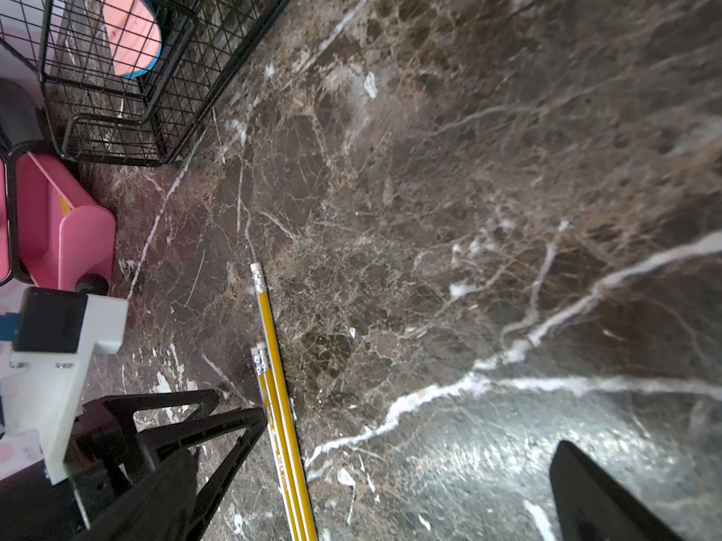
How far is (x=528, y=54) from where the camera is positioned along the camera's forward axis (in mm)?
127

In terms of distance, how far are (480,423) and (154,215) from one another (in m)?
0.322

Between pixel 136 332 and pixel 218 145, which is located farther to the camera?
pixel 136 332

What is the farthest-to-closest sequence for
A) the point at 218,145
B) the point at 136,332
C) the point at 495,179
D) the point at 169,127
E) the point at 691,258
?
the point at 136,332, the point at 169,127, the point at 218,145, the point at 495,179, the point at 691,258

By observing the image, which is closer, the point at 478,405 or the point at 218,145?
the point at 478,405

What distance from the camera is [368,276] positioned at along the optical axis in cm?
18.0

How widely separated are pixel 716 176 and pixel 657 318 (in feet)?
0.142

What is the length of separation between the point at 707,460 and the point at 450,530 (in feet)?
0.362

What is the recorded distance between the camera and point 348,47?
171 millimetres

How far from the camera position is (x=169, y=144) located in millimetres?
282

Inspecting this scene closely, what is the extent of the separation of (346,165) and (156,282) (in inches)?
10.12

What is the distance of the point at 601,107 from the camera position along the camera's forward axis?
116mm

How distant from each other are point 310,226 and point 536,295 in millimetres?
124

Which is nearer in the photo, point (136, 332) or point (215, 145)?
point (215, 145)

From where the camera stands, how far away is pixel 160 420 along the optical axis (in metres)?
0.368

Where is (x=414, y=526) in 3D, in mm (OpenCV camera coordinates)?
(29, 131, 182)

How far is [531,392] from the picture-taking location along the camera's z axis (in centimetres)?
13.9

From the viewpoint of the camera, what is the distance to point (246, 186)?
23.2 cm

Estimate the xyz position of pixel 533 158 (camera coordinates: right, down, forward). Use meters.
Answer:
(0.065, -0.039, 0.130)

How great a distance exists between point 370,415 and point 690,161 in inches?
6.61

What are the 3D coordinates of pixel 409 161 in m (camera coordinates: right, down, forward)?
(0.023, -0.047, 0.159)

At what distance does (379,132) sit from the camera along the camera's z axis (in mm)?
167

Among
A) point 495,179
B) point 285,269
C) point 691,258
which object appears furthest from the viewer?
point 285,269
